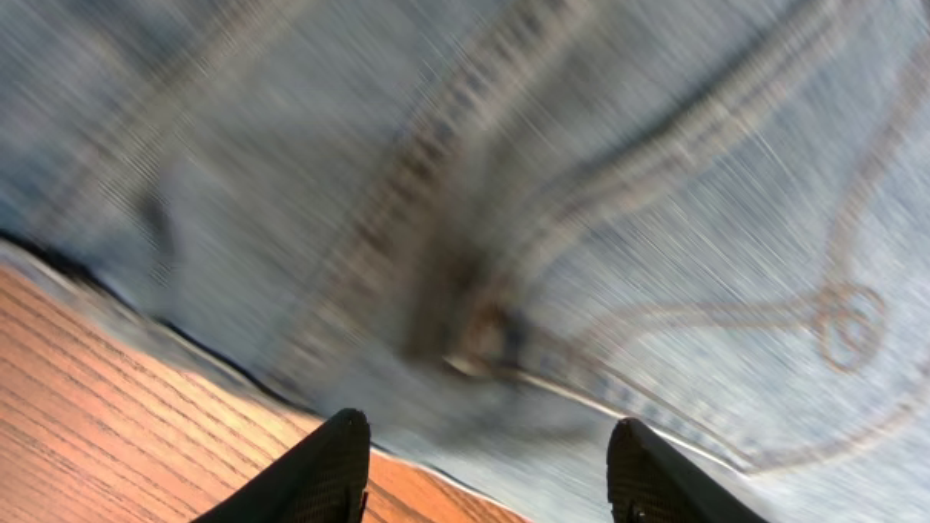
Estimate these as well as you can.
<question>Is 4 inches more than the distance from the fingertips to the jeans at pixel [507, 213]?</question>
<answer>Yes</answer>
